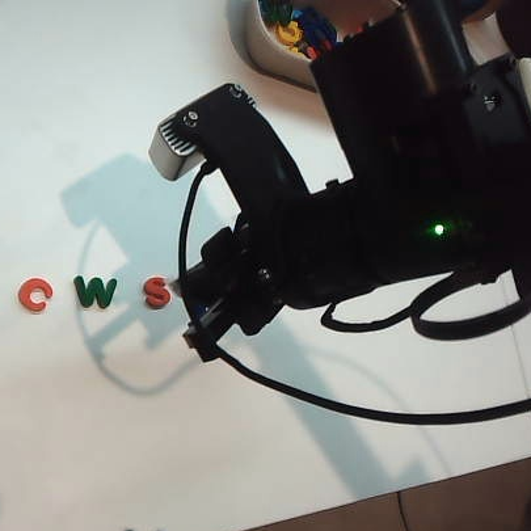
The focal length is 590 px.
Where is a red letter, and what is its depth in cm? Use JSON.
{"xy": [33, 285], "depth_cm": 44.0}
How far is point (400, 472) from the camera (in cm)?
54.9
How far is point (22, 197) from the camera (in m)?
0.453
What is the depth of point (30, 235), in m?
0.450
